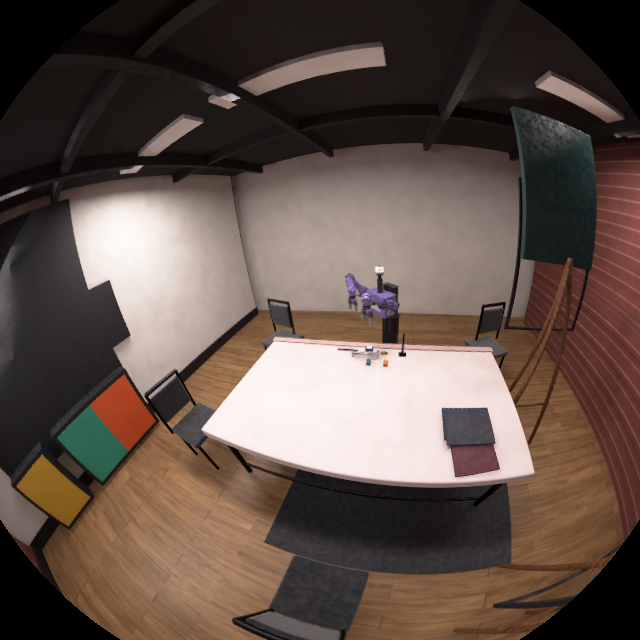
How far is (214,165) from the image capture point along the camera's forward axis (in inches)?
97.40

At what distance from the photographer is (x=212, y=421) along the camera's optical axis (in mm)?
1489

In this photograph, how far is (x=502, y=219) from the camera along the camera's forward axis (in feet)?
9.424

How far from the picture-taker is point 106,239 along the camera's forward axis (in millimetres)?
1794

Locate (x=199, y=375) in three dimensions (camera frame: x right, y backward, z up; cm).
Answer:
(-197.6, -329.3, -91.0)

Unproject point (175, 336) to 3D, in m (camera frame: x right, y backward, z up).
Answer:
(-2.251, -3.043, -0.257)

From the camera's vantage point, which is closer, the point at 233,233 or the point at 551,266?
the point at 551,266

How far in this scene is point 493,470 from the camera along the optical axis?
817 mm

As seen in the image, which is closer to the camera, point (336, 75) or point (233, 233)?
point (336, 75)

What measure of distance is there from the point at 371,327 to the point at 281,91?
371.6 centimetres

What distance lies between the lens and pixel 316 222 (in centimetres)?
406.2

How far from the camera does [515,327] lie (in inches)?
52.16

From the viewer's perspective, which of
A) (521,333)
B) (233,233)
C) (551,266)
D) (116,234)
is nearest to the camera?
(116,234)

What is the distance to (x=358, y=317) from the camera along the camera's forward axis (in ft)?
14.588

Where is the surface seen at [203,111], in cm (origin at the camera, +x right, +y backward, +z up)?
(-100.1, -117.4, 179.1)

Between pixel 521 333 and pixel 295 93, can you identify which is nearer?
pixel 295 93

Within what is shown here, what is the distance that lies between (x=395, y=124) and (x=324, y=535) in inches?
171.06

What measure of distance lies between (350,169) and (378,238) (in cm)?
137.7

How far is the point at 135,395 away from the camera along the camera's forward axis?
202.3cm

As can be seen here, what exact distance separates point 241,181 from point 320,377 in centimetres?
440.9

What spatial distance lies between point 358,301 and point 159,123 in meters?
4.324

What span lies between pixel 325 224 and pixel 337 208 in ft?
1.276

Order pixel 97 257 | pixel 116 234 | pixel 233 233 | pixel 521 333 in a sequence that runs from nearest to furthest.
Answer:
pixel 97 257 → pixel 116 234 → pixel 521 333 → pixel 233 233
